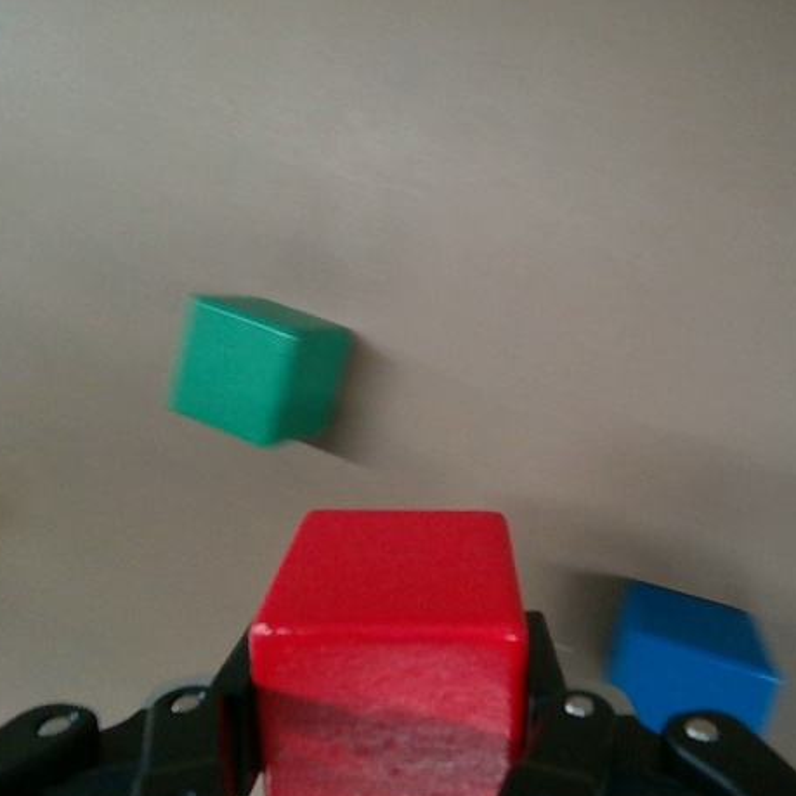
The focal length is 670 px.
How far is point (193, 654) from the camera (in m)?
0.341
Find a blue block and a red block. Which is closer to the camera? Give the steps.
Blue block: at (685, 652), depth ≈ 22.5 cm
Red block: at (389, 630), depth ≈ 12.2 cm
Comparison: 12.2 < 22.5
Closer: red block
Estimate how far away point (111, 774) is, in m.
0.105
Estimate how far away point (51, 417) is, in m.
0.347
